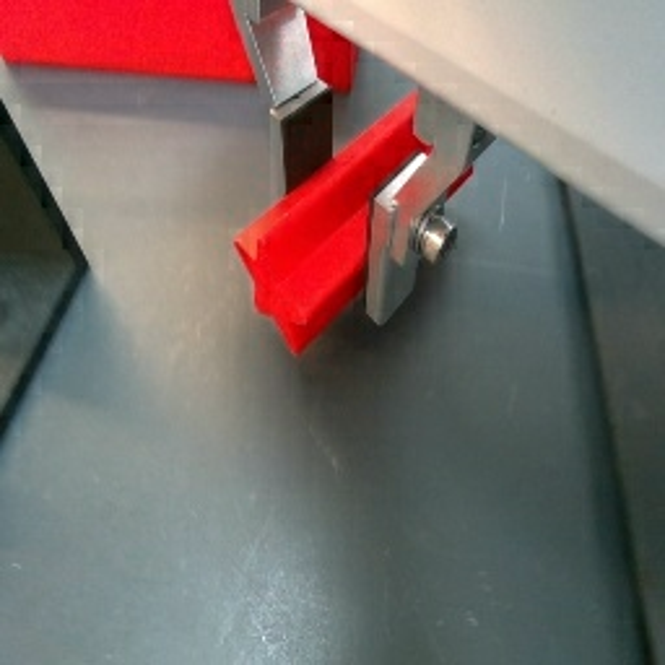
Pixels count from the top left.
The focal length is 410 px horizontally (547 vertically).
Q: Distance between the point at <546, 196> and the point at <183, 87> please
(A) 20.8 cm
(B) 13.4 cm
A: (A)
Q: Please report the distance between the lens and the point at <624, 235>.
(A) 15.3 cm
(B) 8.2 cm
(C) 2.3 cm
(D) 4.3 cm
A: (A)
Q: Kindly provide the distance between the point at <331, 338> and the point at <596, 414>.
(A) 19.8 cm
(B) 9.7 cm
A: (B)
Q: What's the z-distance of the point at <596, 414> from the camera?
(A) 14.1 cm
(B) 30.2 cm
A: (A)
